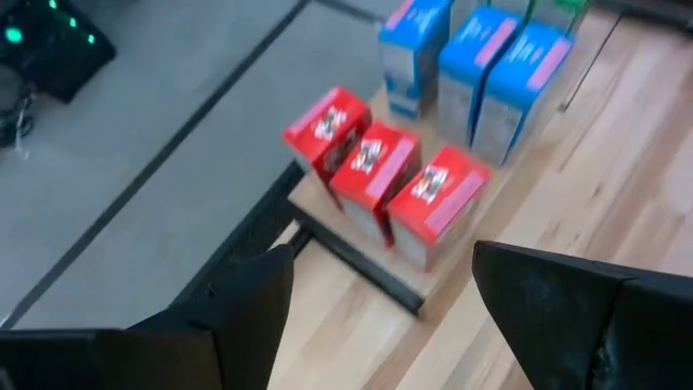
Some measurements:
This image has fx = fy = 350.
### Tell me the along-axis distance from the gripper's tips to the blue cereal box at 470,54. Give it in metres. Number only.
0.231

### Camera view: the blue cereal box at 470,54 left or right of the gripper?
right

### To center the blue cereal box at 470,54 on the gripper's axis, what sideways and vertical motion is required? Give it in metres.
right by 0.094, then up by 0.069

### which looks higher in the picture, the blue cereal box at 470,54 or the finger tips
the blue cereal box at 470,54

